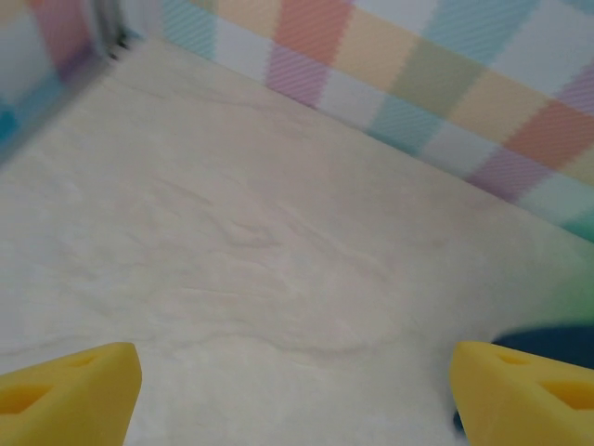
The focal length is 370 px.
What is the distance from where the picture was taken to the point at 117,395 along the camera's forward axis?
83 mm

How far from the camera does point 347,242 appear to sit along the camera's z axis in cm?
47.1

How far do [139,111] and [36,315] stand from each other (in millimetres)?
285

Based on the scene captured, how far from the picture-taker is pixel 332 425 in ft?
1.21

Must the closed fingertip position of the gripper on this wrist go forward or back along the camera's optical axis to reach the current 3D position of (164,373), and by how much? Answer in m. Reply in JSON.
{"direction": "forward", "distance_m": 0.263}

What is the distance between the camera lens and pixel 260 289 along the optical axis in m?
0.42

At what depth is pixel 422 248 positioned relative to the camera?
1.614ft

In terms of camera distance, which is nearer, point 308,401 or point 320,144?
point 308,401

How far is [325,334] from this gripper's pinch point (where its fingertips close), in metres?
0.33

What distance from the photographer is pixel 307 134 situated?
541 mm

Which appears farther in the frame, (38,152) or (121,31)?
(121,31)

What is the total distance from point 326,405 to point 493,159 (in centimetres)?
41.3

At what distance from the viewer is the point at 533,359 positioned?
7.7 cm

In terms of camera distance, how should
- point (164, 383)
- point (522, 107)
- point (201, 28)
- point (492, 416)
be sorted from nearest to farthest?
point (492, 416), point (164, 383), point (522, 107), point (201, 28)

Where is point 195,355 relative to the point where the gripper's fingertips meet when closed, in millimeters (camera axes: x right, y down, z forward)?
(-99, 98, 277)

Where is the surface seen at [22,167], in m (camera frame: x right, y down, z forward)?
(-0.314, -0.066, 0.421)

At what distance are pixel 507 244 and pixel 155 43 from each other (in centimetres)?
61.3

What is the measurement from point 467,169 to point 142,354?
0.51 metres

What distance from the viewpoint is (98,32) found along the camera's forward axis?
1.815 feet

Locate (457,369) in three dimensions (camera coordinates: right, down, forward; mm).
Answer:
(41, 36, 91)

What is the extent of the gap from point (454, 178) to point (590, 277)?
0.801ft

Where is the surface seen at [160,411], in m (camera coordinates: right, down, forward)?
(-0.124, 0.176, 0.340)

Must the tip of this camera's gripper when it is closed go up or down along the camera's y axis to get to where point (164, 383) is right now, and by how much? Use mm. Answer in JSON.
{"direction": "down", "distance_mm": 119}

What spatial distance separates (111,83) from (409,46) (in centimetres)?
40.3

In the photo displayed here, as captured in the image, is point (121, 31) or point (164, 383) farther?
point (121, 31)

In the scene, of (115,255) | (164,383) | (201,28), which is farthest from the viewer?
(201,28)

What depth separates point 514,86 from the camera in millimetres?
438
